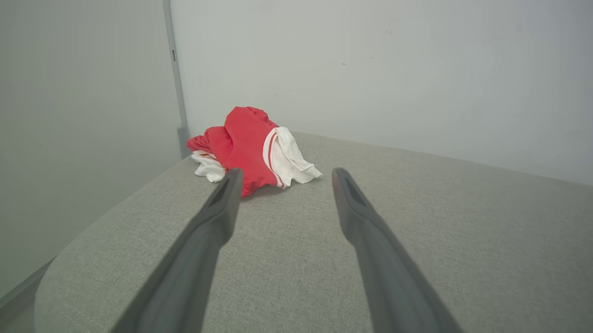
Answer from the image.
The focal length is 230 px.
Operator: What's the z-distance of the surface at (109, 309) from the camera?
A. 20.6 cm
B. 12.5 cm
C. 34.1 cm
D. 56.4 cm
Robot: A. 20.6 cm
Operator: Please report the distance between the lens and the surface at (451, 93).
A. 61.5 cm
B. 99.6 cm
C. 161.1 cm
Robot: A. 61.5 cm
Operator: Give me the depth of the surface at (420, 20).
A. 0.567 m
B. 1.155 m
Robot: A. 0.567 m
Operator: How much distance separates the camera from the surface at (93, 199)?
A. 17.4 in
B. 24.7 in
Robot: B. 24.7 in
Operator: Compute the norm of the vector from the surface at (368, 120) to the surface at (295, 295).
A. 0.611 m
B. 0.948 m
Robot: A. 0.611 m
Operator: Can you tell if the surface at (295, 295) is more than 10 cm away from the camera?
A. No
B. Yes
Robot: B. Yes
